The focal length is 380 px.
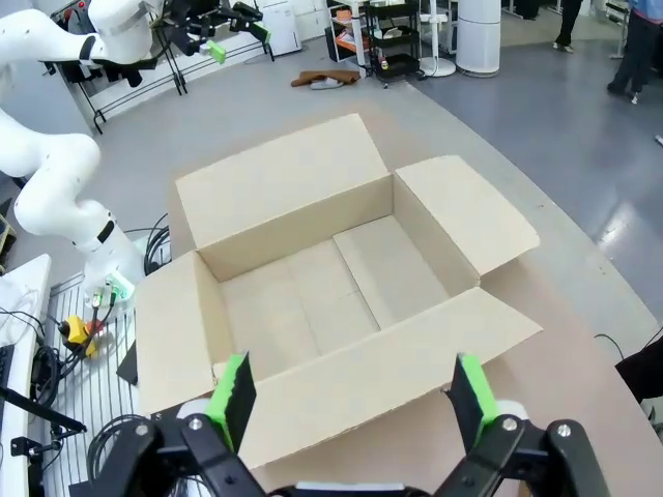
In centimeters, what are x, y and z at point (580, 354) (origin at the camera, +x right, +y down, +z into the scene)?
(37.5, 14.6, 45.4)

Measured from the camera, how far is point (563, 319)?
0.494 m

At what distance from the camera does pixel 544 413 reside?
0.416 meters

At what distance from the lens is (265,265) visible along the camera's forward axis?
2.127 feet

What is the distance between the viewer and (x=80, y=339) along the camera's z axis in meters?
0.714

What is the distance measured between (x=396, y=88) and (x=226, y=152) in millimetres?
2343

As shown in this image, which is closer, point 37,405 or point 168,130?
point 37,405

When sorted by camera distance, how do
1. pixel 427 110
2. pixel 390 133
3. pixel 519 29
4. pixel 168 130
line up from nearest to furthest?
1. pixel 390 133
2. pixel 427 110
3. pixel 168 130
4. pixel 519 29

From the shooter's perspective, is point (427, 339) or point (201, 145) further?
point (201, 145)

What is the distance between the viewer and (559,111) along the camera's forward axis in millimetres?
2376

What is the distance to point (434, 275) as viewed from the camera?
58.2cm

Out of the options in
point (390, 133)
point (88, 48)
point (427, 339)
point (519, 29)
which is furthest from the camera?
point (519, 29)

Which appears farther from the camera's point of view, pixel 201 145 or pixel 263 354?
pixel 201 145

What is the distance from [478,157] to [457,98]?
0.796 metres

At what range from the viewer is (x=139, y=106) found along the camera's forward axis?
11.504 feet

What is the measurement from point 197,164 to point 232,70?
3.307m

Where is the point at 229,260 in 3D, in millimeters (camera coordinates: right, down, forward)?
(-172, 5, 607)

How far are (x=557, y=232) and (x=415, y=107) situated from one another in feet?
4.753

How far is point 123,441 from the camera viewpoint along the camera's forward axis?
8.4 cm

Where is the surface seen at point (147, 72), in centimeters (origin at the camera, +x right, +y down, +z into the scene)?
(-196.9, -197.8, 327.1)

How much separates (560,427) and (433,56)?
3.396 m

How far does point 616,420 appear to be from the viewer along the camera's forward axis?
0.376 metres

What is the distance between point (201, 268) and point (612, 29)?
6767mm
